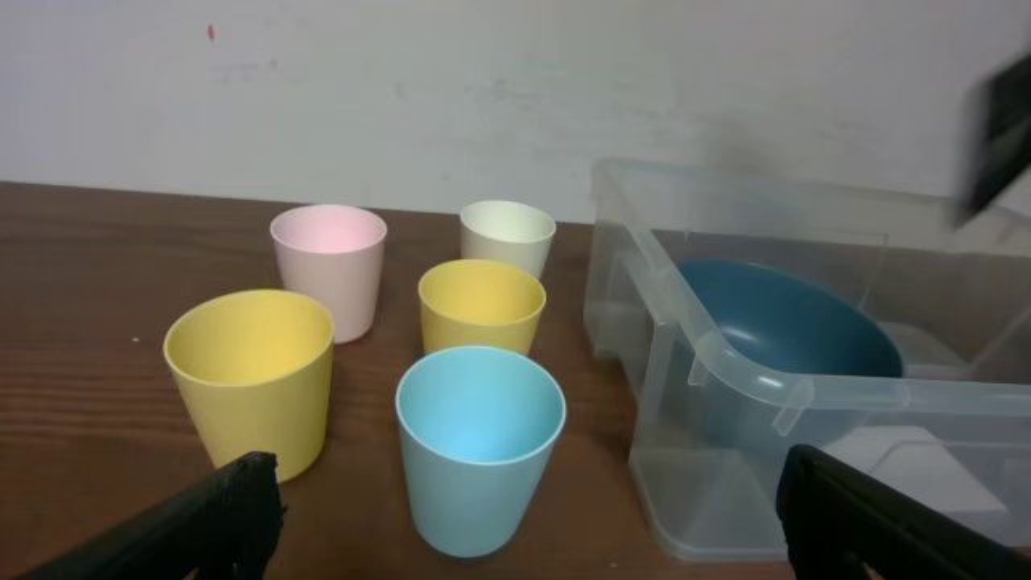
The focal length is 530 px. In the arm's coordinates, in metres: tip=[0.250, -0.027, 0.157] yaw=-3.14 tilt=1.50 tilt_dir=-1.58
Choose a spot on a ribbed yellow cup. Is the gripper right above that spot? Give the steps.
Ribbed yellow cup: pixel (248, 345)
Where the gripper would land: below the image
Gap right in the image: about -0.135 m
Gap up in the image: about 0.170 m
Image right, in the arm's axes = (cos(yaw), sin(yaw)) = (cos(-3.14), sin(-3.14)) = (-1.000, -0.002)
Image up, in the arm's axes = (-sin(yaw), cos(yaw)) = (0.002, -1.000)
Move = gap right * image right + gap up * image up = -0.135 * (-1.000, -0.002) + 0.170 * (0.002, -1.000) = (0.135, -0.170) m
Target = tip + move = (0.250, -0.027) + (0.135, -0.170) = (0.385, -0.197) m
Length of the move = sqrt(0.135^2 + (-0.170)^2) = 0.217 m
Lined up (within 0.02 m)? 0.217 >= 0.02, so no
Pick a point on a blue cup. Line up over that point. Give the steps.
Blue cup: pixel (480, 401)
Where the gripper would land: below the image
Gap right in the image: about -0.002 m
Gap up in the image: about 0.144 m
Image right, in the arm's axes = (cos(yaw), sin(yaw)) = (cos(-3.14), sin(-3.14)) = (-1.000, -0.002)
Image up, in the arm's axes = (-sin(yaw), cos(yaw)) = (0.002, -1.000)
Move = gap right * image right + gap up * image up = -0.002 * (-1.000, -0.002) + 0.144 * (0.002, -1.000) = (0.002, -0.144) m
Target = tip + move = (0.250, -0.027) + (0.002, -0.144) = (0.252, -0.171) m
Length of the move = sqrt(0.002^2 + (-0.144)^2) = 0.144 m
Lined up before moving (within 0.02 m)? 0.144 >= 0.02, so no
